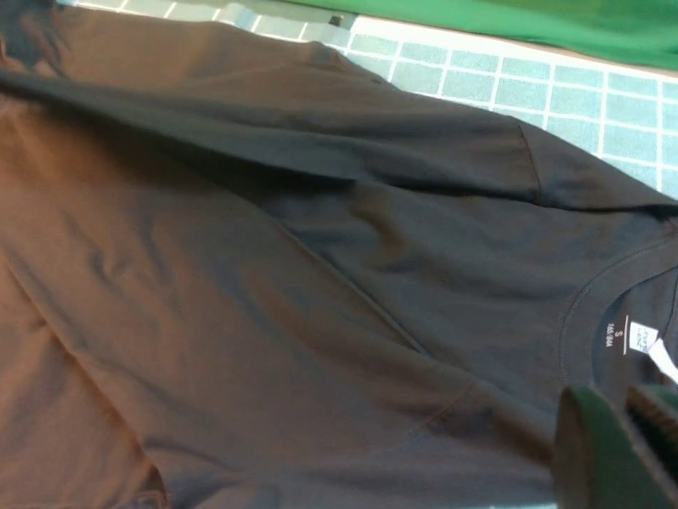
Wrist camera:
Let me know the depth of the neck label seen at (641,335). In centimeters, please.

That's 43.7 cm.

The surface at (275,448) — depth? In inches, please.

Roughly 16.1 in from the viewpoint.

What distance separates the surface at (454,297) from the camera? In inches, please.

Its depth is about 18.4 in.

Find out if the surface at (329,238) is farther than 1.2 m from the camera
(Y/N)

N

